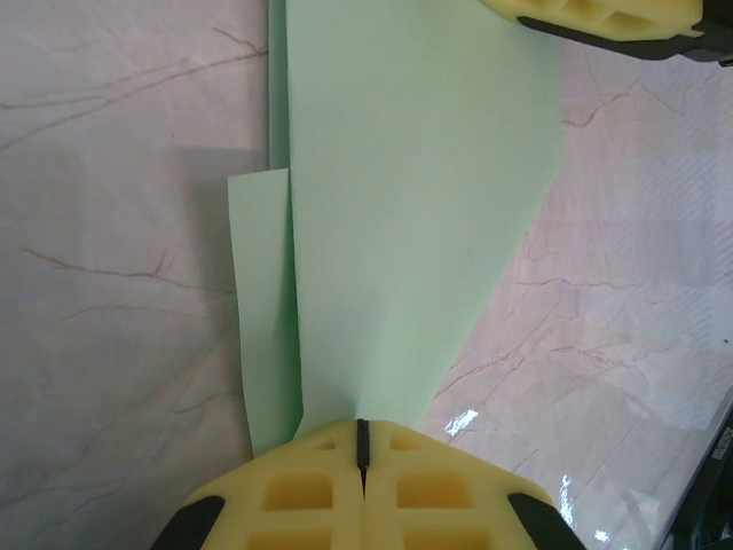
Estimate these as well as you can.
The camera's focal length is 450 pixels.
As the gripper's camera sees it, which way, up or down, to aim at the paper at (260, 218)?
Up.
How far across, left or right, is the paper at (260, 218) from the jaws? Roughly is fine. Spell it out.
Left two centimetres.
